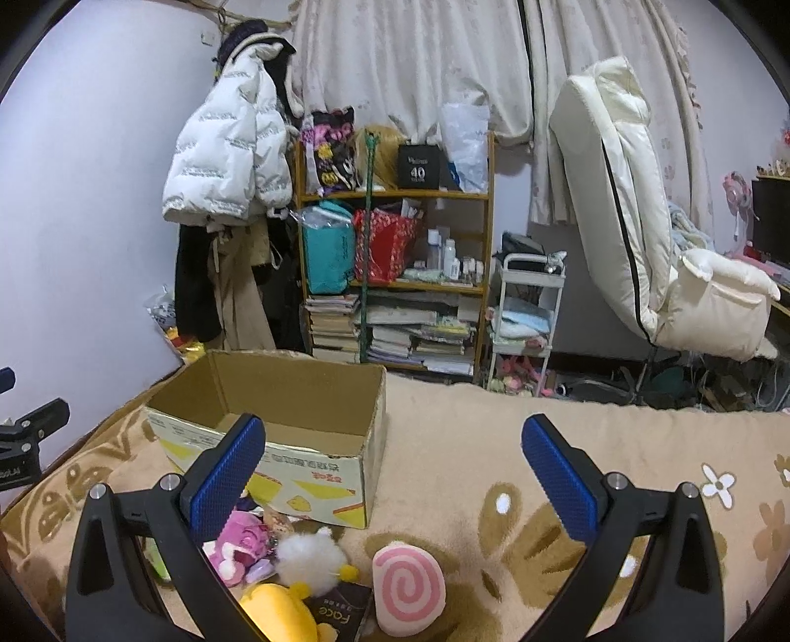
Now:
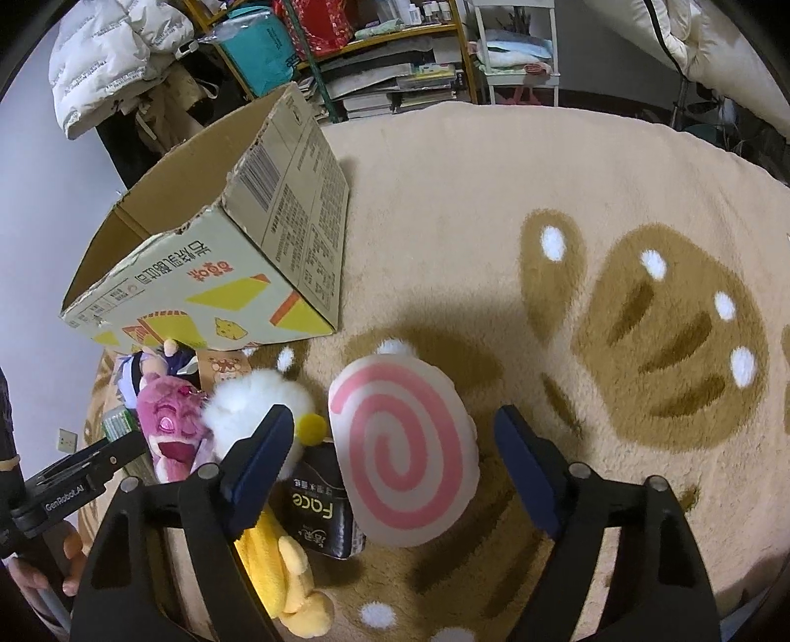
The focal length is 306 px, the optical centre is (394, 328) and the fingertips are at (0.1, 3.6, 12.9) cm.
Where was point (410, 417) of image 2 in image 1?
[418, 573]
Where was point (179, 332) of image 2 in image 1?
[258, 489]
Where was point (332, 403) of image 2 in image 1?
[376, 561]
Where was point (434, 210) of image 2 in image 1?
[437, 470]
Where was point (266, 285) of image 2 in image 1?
[351, 495]
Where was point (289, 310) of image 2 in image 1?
[350, 510]
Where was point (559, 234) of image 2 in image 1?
[508, 498]
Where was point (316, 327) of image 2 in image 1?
[357, 522]
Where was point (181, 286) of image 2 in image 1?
[299, 474]
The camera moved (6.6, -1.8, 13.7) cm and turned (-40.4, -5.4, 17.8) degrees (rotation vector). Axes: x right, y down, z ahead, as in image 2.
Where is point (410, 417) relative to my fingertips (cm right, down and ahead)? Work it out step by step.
In image 1: (418, 573)
Lens distortion: too large to triangulate
Depth ≈ 10.8 cm
Right of the camera ≈ 0.6 cm
Down from the camera ≈ 3.3 cm
Offset = (right, down, depth) − fingertips = (0.6, 3.3, 10.8) − (0.1, 3.6, 12.9) = (0.5, -0.3, -2.1) cm
Between the fingers? yes
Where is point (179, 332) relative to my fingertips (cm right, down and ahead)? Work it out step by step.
In image 1: (258, 489)
Lens distortion: too large to triangulate
Depth ≈ 17.2 cm
Right of the camera ≈ -14.7 cm
Down from the camera ≈ 0.3 cm
Offset = (right, down, depth) − fingertips = (-14.7, 0.3, 17.2) − (0.1, 3.6, 12.9) = (-14.8, -3.3, 4.3) cm
Between the fingers? no
